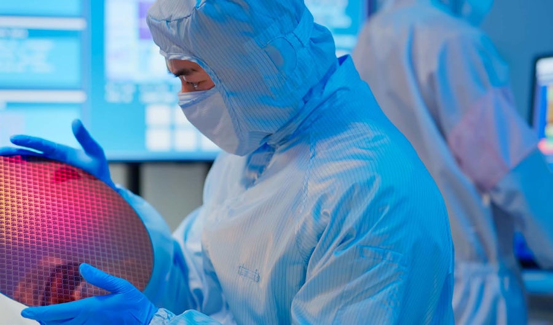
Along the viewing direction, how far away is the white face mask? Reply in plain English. By my estimate, the white face mask is 1.38 m from the camera.
